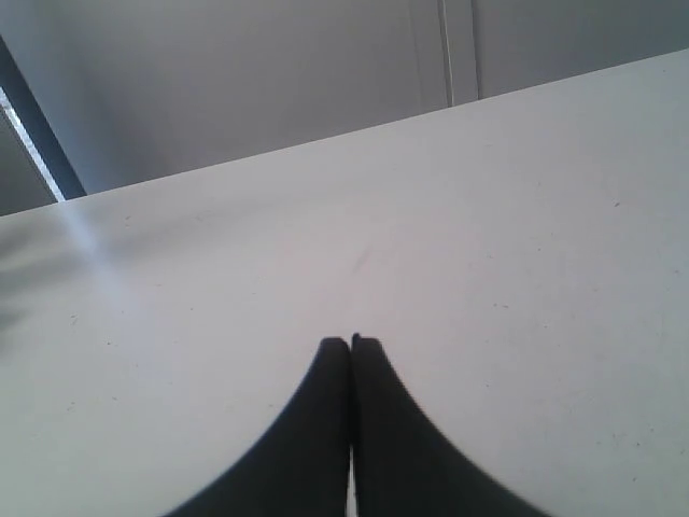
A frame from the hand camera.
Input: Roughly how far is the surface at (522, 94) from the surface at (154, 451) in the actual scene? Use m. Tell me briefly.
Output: Measured in 3D, the distance from the surface at (522, 94) to the surface at (154, 451) is 0.647 m.
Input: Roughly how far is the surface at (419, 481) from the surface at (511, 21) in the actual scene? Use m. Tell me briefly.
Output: Measured in 3D, the distance from the surface at (419, 481) to the surface at (511, 21) is 1.035 m.
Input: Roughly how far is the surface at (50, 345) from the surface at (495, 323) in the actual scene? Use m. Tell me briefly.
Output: Measured in 3D, the distance from the surface at (50, 345) to the surface at (495, 323) is 0.350 m.
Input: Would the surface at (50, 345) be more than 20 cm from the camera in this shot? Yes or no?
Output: Yes.
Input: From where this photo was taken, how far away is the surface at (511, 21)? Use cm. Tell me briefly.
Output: The surface at (511, 21) is at a depth of 96.6 cm.
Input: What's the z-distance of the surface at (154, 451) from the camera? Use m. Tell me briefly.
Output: The range from the camera to the surface at (154, 451) is 0.318 m.
